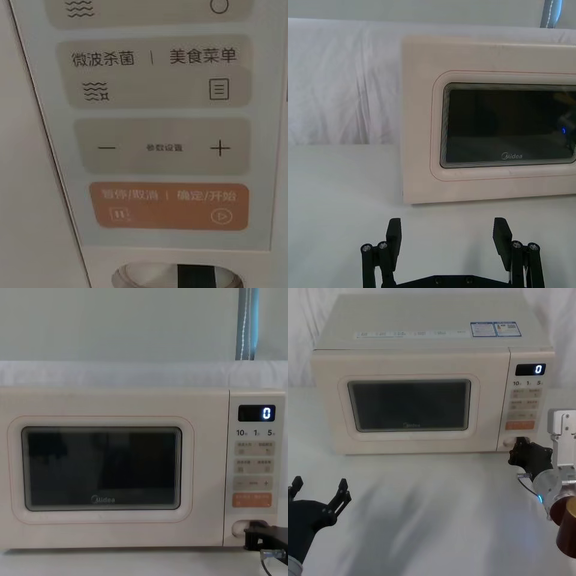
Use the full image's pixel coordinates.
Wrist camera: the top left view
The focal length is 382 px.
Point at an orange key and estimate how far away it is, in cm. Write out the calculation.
Pixel: (169, 204)
Endpoints: (92, 205), (248, 207)
Size in the image = sqrt((248 - 92)^2 + (207 - 205)^2) = 156 px
Physical size ≈ 5.9 cm
Distance = focal length * physical size / size in the image = 382 * 5.9 / 156 = 14.4 cm
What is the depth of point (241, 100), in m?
0.117
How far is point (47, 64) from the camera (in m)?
0.118
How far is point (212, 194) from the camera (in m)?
0.138
